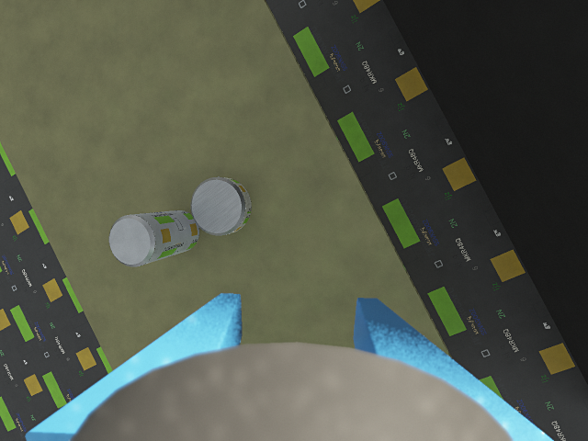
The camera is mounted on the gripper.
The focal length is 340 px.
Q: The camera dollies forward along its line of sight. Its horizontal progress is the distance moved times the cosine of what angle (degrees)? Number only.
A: 77
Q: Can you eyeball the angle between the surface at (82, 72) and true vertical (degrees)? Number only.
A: 90
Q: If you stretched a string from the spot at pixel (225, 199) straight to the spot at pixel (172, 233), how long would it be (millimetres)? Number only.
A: 86
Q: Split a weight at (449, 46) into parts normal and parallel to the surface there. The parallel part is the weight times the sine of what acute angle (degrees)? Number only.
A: 90
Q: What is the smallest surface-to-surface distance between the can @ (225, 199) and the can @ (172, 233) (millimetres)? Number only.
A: 11
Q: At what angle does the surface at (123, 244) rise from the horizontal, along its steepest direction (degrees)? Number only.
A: 0
